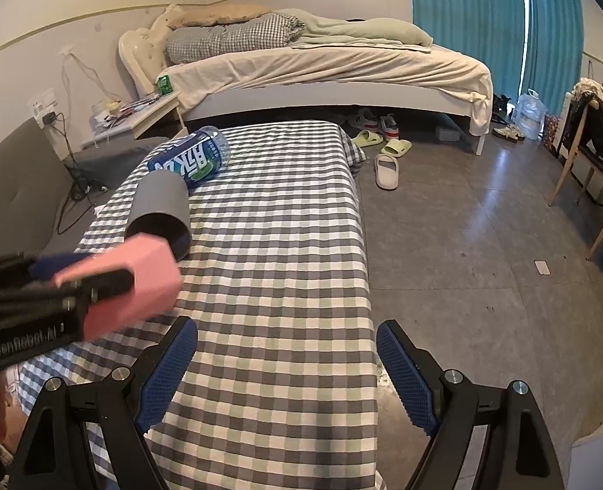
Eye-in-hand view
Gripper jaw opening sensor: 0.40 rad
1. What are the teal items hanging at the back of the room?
Curtains.
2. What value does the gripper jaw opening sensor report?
0.40 rad
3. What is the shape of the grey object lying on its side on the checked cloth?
It is roughly cylindrical.
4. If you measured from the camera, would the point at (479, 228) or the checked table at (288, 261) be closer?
The checked table at (288, 261).
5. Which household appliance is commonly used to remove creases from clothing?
An iron.
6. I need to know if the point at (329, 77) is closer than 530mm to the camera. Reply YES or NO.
NO.
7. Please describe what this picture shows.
The picture shows a bedroom in which a robot's gripper jaws are positioned over a table with a checked cloth, with containers lying on it, a pink object held at the left, and a bed in the background.
